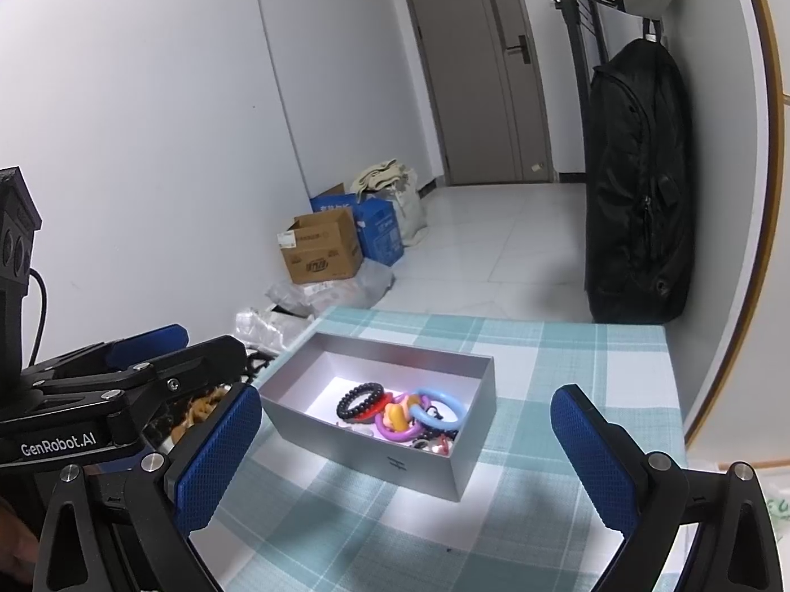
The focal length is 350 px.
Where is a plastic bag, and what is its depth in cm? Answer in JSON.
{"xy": [309, 299], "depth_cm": 120.5}
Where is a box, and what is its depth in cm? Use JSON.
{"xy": [300, 396], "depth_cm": 31.9}
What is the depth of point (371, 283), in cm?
130.0
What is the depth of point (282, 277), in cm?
134.2
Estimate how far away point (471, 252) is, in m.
1.547
